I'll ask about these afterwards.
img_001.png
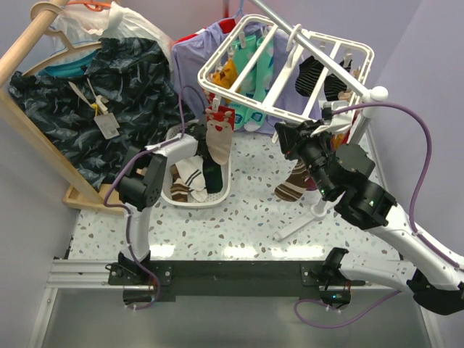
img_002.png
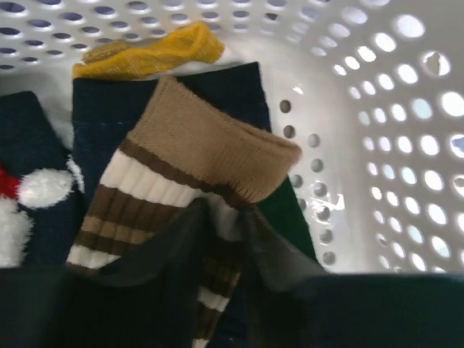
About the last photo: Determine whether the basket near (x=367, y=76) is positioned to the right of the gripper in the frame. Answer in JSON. {"value": true}
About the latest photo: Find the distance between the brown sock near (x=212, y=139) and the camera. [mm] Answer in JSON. {"value_mm": 127}
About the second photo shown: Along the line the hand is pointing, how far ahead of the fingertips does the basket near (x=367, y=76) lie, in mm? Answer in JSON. {"value_mm": 16}
